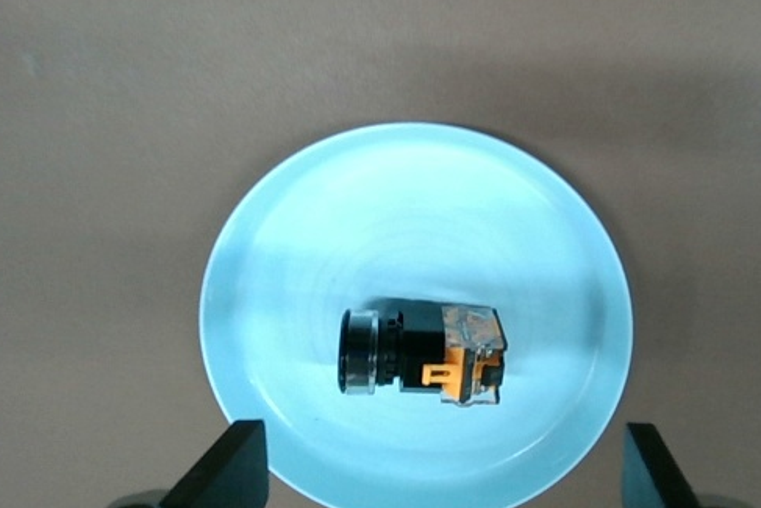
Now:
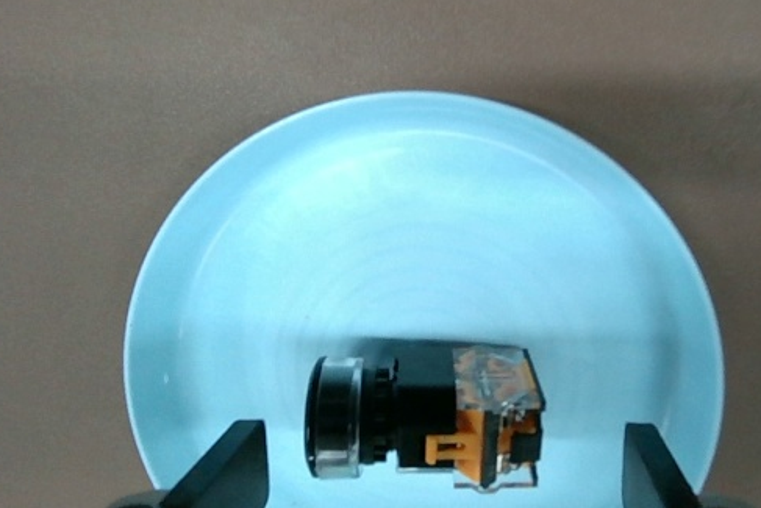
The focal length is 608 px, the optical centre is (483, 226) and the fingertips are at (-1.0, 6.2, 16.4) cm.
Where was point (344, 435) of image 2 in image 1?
[366, 363]
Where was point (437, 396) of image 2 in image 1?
[431, 337]
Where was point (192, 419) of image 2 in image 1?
[245, 353]
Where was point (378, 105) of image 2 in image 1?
[394, 132]
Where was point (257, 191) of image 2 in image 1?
[300, 188]
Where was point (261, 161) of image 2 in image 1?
[305, 167]
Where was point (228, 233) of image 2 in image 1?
[278, 218]
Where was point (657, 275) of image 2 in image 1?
[587, 254]
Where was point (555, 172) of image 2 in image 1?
[520, 181]
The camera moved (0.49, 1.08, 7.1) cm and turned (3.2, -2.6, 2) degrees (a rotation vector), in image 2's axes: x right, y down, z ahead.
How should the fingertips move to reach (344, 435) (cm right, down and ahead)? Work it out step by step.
Match in image 1: (366, 363)
Lens distortion: small
Without the rotation = (366, 363) rotated by (-3.2, 2.6, -2) degrees = (398, 402)
Disparity in x = 398 - 344 = 54 px
Pixels from centre = 398 - 483 = -85 px
Depth = (focal length * move right - pixels from centre * move ahead) / disparity = (608 * 0.49 - (-85) * 7.1) / 54 = (297.92 - (-603.5)) / 54 = 901.42 / 54 = 16.7 cm
Right of the camera = (x - centre x) * depth / focal length = (344 - 483) * 16.7 / 608 = -3.8 cm
Down from the camera = (y - centre y) * depth / focal length = (435 - 226) * 16.7 / 608 = 5.7 cm
Offset = (right, down, depth) - fingertips = (-3.8, 5.7, 16.7) - (-1.0, 6.2, 16.4) = (-2.8, -0.5, 0.3) cm
Is that point where the fingertips would close? maybe
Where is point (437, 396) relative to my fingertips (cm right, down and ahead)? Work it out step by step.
Match in image 1: (431, 337)
Lens distortion: small
Without the rotation = (431, 337) rotated by (-3.2, 2.6, -2) degrees = (463, 373)
Disparity in x = 463 - 437 = 26 px
Pixels from centre = 463 - 483 = -20 px
Depth = (focal length * move right - pixels from centre * move ahead) / disparity = (608 * 0.49 - (-20) * 7.1) / 26 = (297.92 - (-142)) / 26 = 439.92 / 26 = 16.9 cm
Right of the camera = (x - centre x) * depth / focal length = (437 - 483) * 16.9 / 608 = -1.3 cm
Down from the camera = (y - centre y) * depth / focal length = (396 - 226) * 16.9 / 608 = 4.7 cm
Offset = (right, down, depth) - fingertips = (-1.3, 4.7, 16.9) - (-1.0, 6.2, 16.4) = (-0.3, -1.5, 0.5) cm
Is that point where the fingertips would close? maybe
